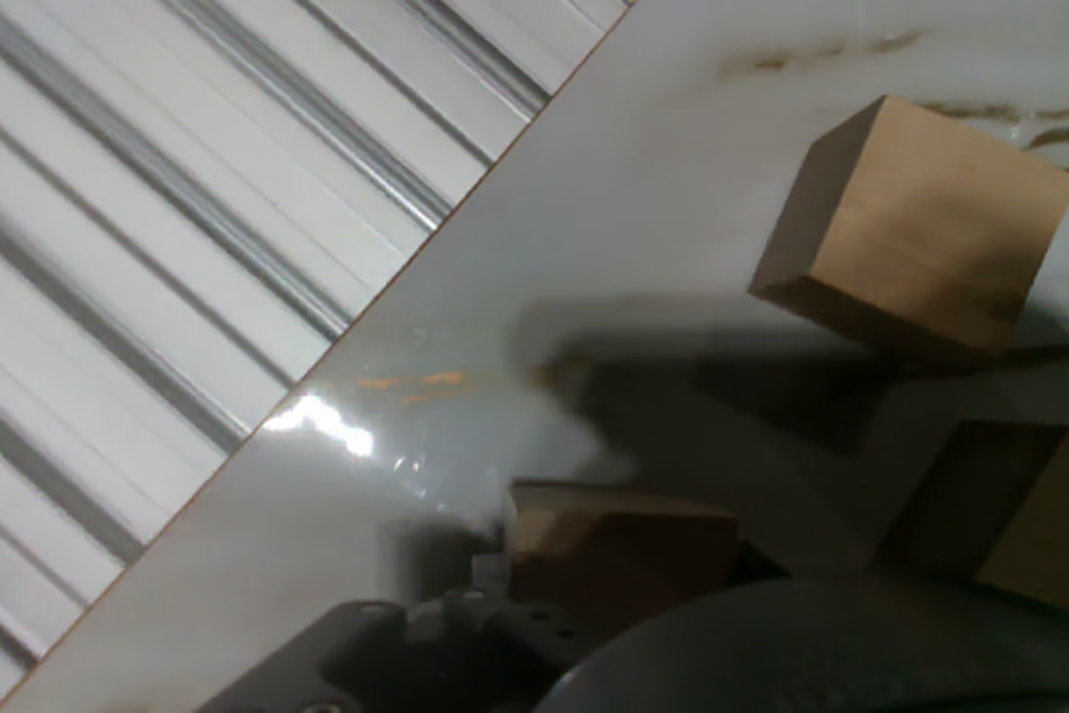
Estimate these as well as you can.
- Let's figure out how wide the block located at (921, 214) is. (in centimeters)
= 6.5
